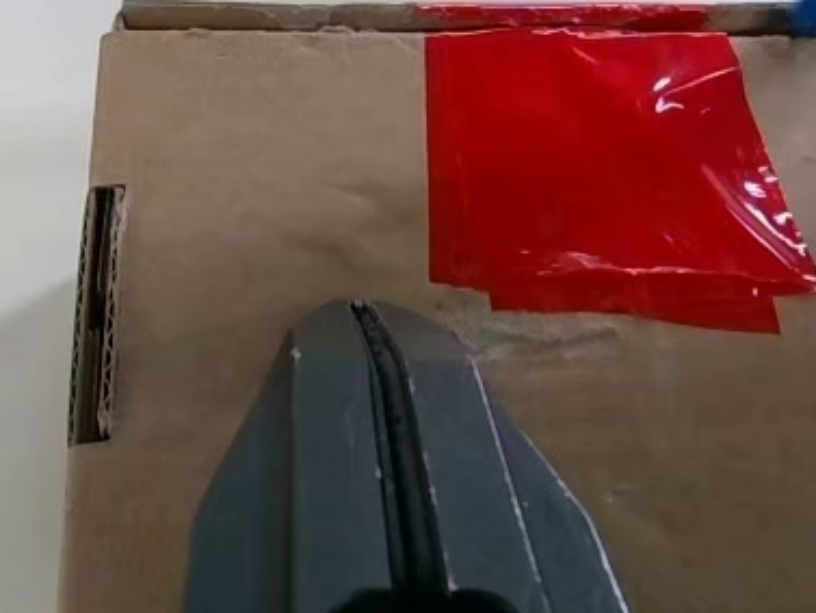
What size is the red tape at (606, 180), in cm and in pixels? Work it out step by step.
Real size: about 4.8 cm
Endpoints: (429, 180), (775, 180)
Apparent size = 775 - 429 = 346 px
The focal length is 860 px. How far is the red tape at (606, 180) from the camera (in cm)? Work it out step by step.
Distance from the camera = focal length * real size / apparent size = 860 * 4.8 / 346 = 11.9 cm
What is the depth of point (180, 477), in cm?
9.2
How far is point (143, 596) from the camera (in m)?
0.086
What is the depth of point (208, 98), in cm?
11.5
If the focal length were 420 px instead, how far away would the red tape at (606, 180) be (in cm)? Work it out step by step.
Distance from the camera = focal length * real size / apparent size = 420 * 4.8 / 346 = 5.8 cm
